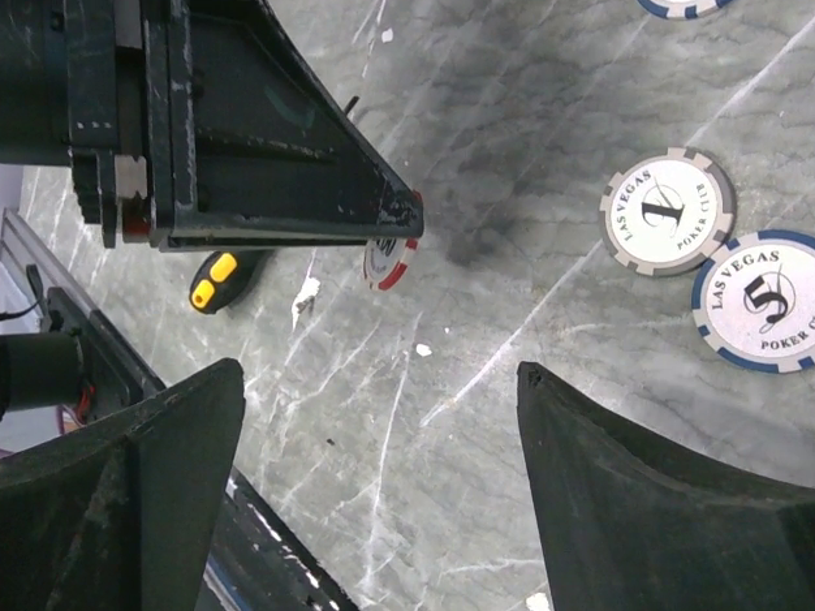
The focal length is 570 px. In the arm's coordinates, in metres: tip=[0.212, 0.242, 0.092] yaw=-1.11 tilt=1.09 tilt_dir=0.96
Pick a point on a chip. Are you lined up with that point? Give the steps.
Chip: at (773, 289)
Spot straight below the gripper: (535, 355)
Offset right in the picture ~ 0.076 m
Offset up in the picture ~ 0.023 m
Picture right, in the arm's axes = (cos(yaw), sin(yaw)) = (cos(-1.11), sin(-1.11)) = (0.445, -0.896)
Picture up, in the arm's axes = (-sin(yaw), cos(yaw)) = (0.896, 0.445)
Move = offset right * picture right + offset up * picture up = 0.076 * (0.445, -0.896) + 0.023 * (0.896, 0.445) = (0.054, -0.058) m
Target = tip + move = (0.212, 0.242) + (0.054, -0.058) = (0.266, 0.184) m
Distance to move = sqrt(0.054**2 + (-0.058)**2) = 0.079 m
Lined up (within 0.02 m)? 0.079 >= 0.02, so no
